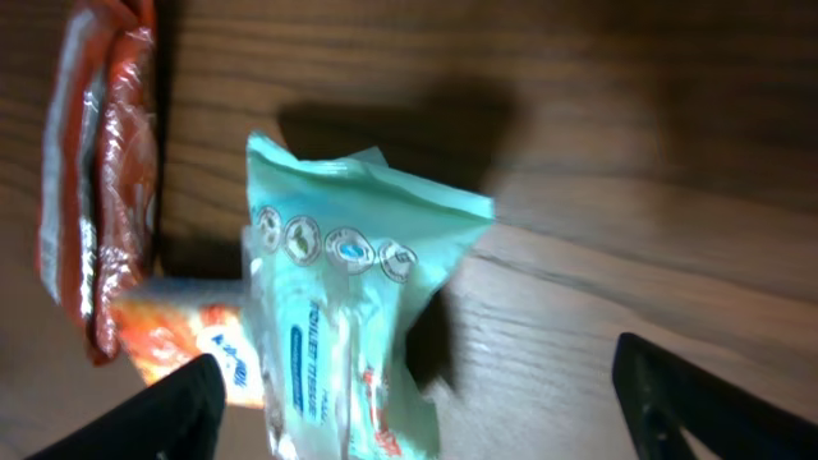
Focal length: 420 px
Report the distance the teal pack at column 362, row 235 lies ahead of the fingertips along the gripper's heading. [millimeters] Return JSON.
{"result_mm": 29}
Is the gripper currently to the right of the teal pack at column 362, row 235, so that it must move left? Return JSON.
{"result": true}
